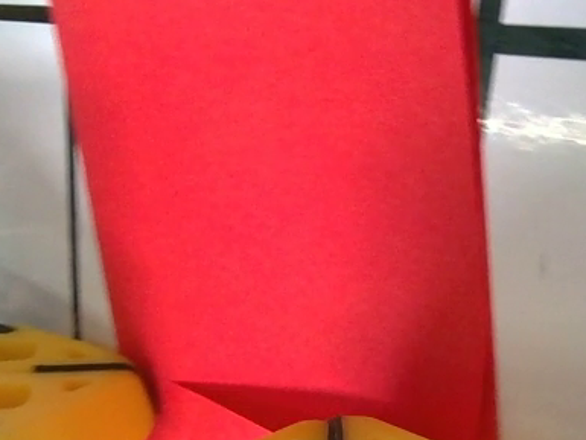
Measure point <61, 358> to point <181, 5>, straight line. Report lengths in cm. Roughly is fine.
About 8 cm.
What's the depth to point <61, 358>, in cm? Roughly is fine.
About 14 cm.
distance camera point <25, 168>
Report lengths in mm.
About 163 mm.
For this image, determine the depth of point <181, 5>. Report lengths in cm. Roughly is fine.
About 12 cm.
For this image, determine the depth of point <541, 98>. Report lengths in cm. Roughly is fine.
About 8 cm.
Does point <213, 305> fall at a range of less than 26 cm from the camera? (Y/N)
Y.
